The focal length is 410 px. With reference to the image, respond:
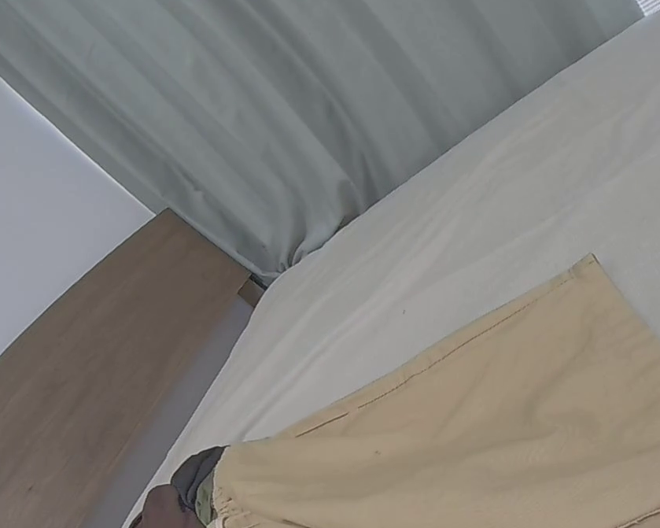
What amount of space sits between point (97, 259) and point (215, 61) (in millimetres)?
699

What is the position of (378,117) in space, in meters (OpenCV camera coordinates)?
(0.131, -0.412, 1.134)

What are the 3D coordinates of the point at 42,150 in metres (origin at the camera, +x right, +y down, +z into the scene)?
(-1.027, -0.437, 1.315)

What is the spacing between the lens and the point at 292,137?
3.992 feet

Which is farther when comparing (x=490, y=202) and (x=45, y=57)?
(x=45, y=57)

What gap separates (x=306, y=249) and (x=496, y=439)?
1.181 metres

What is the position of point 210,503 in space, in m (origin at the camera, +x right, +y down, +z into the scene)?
(-0.158, 0.294, 0.451)

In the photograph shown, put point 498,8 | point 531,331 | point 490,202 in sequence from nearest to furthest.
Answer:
point 531,331
point 490,202
point 498,8

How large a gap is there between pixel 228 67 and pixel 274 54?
5.63 inches

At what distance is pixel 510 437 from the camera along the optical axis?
0.241 metres

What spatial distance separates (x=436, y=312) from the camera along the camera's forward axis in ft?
1.497

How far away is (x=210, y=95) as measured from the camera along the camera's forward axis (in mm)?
1218

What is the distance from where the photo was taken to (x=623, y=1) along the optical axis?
2.512 ft

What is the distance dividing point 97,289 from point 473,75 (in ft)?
3.852

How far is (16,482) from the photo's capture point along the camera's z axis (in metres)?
0.693

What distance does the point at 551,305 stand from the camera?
310 millimetres

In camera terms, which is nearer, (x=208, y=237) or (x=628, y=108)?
(x=628, y=108)

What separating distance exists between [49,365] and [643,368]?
1157 millimetres

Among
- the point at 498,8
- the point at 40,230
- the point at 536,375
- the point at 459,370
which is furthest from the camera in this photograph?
the point at 40,230

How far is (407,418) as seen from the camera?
0.351 metres

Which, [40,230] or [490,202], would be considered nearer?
[490,202]

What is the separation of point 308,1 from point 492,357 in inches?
40.98

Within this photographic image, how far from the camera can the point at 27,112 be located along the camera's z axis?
134.7 cm
